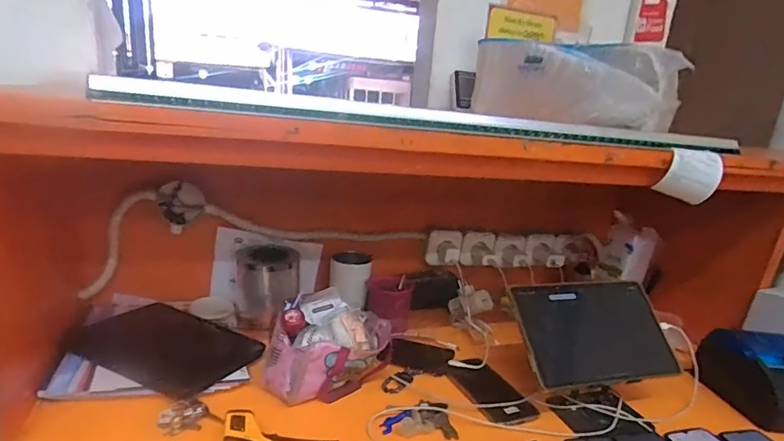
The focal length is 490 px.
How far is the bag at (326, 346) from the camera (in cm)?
73.6
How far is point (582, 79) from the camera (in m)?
0.724
